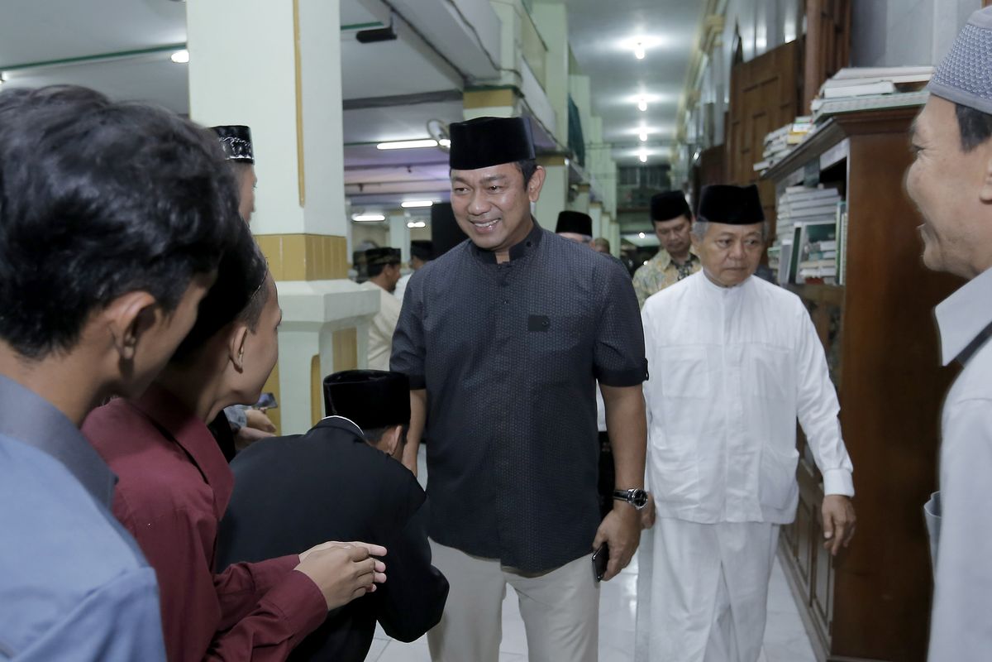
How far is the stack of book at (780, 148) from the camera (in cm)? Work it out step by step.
Opposite edges: (753, 168), (813, 120)
True size: about 36.4 cm
Size in pixels = sqrt((813 - 753)^2 + (168 - 120)^2) = 77 px
Focal length: about 670 px
Distance from the camera = focal length * true size / size in pixels = 670 * 36.4 / 77 = 316.7 cm
